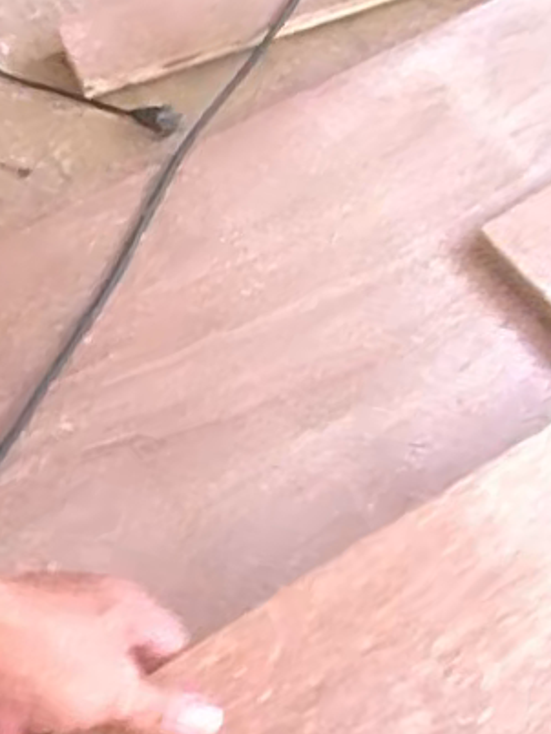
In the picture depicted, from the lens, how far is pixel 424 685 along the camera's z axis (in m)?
0.55

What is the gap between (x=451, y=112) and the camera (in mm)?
799

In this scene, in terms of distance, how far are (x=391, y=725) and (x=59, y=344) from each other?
33.9 cm

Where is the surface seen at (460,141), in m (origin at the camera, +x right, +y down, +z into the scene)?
(0.139, -0.170, 0.786)

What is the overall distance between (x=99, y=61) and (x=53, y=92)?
4.6 cm

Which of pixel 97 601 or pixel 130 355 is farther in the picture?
pixel 130 355

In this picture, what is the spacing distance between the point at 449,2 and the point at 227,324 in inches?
14.90

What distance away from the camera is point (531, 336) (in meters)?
0.70

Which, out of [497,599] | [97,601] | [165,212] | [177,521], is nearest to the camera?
[97,601]

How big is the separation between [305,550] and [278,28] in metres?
0.45

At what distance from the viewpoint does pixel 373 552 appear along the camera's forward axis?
582 mm

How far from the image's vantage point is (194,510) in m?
0.67

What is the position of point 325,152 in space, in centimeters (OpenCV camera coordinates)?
(3.8, -16.4, 79.3)

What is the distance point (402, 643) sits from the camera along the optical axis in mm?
558

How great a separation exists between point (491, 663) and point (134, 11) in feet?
1.98

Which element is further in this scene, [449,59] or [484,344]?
[449,59]

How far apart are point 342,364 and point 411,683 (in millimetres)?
225

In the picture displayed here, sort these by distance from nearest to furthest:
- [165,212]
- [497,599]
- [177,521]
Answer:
1. [497,599]
2. [177,521]
3. [165,212]

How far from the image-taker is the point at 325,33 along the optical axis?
2.867 ft

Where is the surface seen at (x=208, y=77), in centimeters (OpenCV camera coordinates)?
(-5.5, -23.9, 85.1)

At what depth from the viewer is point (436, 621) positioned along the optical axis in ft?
1.85

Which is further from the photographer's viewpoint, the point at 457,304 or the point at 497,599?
the point at 457,304

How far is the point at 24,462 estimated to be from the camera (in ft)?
2.24
